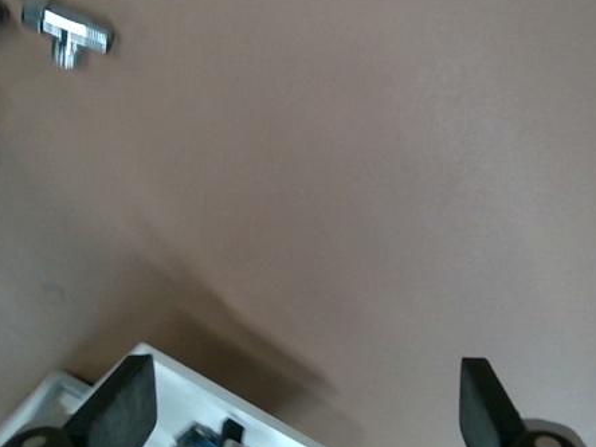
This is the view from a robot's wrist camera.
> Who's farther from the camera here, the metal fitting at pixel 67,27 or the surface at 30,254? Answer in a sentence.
It would be the surface at 30,254.
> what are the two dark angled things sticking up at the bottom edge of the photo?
the gripper's fingers
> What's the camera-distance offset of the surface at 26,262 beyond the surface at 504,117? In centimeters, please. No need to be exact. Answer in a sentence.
That's about 12 cm.
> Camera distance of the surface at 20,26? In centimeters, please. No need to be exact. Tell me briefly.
Looks like 39 cm.
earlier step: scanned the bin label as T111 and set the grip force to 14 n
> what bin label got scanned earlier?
T111
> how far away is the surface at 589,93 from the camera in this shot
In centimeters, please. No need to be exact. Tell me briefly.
Roughly 38 cm.
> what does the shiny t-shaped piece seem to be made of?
shiny metal, maybe chrome
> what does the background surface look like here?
it's a plain, smooth beige-brown surface with a soft shadow on it.
